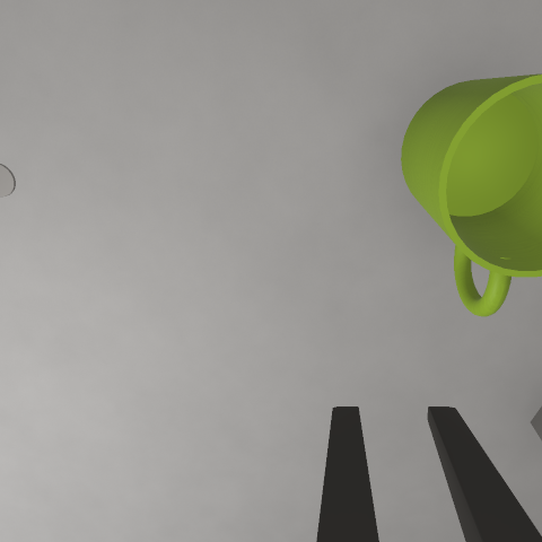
**Horizontal and vertical move so the jaws point at the mug? Roughly is fine.**
Go 0.11 metres to the right and 0.02 metres up.

**In the gripper frame, how far must I translate up or down so I'm aligned with pixel (331,190)? Roughly is fine.**
Estimate: 0.01 metres up.

**In this picture, pixel (142,394) is left of the gripper or right?**
The answer is left.

**Right or left: which way to slide the gripper toward pixel (216,213)?**
My answer: left.

**how far ahead along the gripper direction is the mug
Roughly is fine.**
Something like 0.20 metres.

